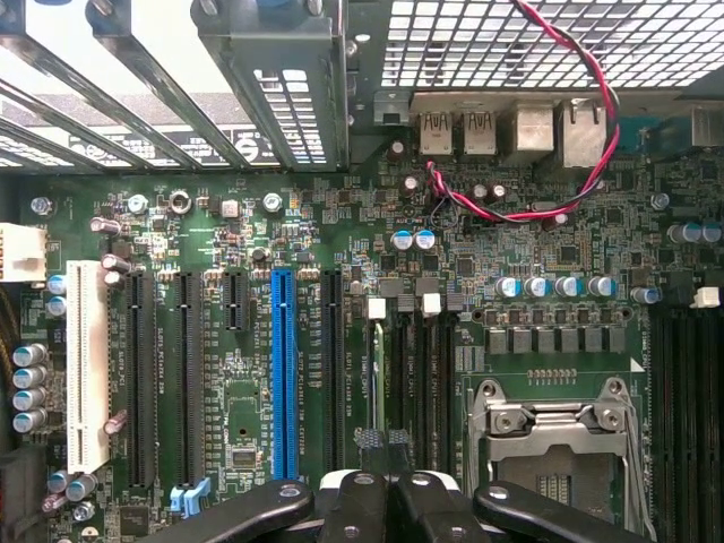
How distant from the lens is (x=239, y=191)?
0.640 feet

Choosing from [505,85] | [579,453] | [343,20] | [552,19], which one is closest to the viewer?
[343,20]

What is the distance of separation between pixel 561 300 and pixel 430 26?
0.426 feet

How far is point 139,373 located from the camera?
186 mm

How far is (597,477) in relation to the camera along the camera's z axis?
0.634 feet

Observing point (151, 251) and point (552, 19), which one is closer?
point (552, 19)

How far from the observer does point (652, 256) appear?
19.8 cm

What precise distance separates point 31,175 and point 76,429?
111mm

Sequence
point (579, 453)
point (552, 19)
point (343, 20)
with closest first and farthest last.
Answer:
point (343, 20)
point (552, 19)
point (579, 453)

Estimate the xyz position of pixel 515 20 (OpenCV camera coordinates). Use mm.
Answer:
(41, -68, 117)

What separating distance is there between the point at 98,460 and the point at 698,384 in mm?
261

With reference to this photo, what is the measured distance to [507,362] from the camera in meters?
0.196

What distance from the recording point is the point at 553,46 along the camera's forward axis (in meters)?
0.130

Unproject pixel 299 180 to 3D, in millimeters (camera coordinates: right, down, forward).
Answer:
(-27, -42, 195)

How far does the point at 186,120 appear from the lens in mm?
132

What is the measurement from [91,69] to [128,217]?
10.1 cm

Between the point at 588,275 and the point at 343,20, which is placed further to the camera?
the point at 588,275

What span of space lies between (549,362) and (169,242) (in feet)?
0.575

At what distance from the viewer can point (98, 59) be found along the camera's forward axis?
100mm

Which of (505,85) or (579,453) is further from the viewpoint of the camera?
(579,453)

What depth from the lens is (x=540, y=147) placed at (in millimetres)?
168

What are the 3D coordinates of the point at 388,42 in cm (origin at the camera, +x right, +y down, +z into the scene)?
(0.8, -6.7, 12.7)

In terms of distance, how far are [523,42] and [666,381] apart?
0.158m
